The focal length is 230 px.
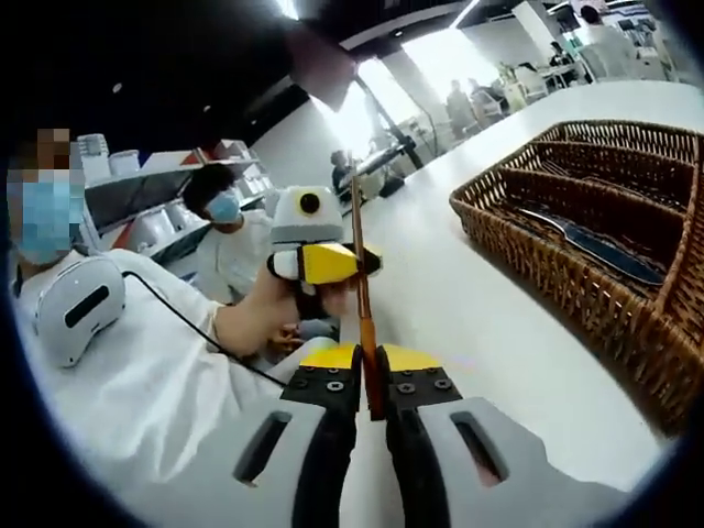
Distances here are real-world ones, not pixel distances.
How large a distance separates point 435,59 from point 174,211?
4.606 m

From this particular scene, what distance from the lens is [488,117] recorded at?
9.262 feet

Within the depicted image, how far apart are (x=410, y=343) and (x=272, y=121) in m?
4.593

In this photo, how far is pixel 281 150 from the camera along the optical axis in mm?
3841

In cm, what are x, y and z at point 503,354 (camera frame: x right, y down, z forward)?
(9.2, 7.2, 12.3)

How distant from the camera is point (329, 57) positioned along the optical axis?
2.025ft

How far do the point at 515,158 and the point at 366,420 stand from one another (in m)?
0.337

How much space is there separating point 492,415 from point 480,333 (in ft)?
0.377

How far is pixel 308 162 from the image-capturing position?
3.896 m

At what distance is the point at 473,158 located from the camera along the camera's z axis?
1.644 ft

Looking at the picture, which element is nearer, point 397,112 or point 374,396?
point 374,396

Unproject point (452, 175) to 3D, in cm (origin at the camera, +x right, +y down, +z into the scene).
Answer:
(20.3, -16.5, 49.8)

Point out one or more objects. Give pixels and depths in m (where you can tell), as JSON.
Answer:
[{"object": "knife", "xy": [594, 244]}, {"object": "masked person", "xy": [220, 237], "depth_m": 0.796}, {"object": "basket", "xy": [528, 248], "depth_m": 0.131}]

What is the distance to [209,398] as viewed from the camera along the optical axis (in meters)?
0.181

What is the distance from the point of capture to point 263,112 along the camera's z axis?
3.486m

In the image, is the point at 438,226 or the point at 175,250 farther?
the point at 175,250

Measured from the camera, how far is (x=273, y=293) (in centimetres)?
27.8

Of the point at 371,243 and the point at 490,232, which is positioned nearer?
the point at 490,232
